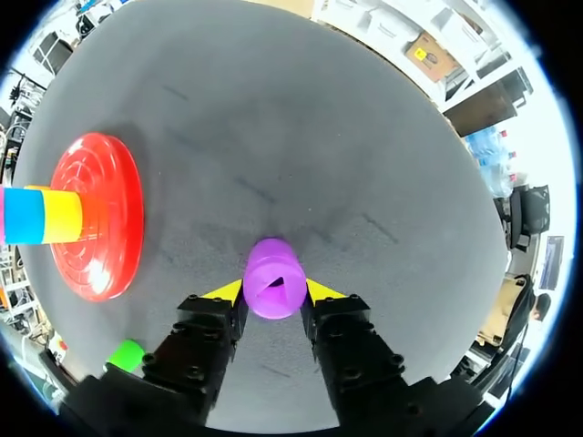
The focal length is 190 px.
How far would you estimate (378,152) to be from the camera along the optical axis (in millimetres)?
147

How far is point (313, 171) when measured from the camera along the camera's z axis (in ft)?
0.469

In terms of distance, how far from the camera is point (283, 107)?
0.468 ft

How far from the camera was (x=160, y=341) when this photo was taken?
0.130 meters

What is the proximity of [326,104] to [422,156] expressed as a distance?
0.111 meters

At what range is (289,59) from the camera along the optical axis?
0.144 meters

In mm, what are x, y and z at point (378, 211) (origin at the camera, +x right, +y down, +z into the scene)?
(82, -1, 146)

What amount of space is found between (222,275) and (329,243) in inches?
3.34

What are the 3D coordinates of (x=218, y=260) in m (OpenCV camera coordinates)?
(-0.047, 0.036, 0.137)

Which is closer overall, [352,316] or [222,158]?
[352,316]

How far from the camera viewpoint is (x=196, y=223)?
0.448 ft

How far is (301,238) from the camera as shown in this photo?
14.1 centimetres

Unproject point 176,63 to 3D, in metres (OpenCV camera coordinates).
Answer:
(-0.112, -0.161, 0.137)

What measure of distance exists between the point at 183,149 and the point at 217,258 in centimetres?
9.1

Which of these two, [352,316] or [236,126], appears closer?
[352,316]

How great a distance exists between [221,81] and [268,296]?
0.572 ft

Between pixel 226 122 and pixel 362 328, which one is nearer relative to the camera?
pixel 362 328

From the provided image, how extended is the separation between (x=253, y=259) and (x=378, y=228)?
10.8cm

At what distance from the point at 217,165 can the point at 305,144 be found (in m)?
0.070

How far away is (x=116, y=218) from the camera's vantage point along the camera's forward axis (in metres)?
0.111

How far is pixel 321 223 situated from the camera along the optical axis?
5.62 inches
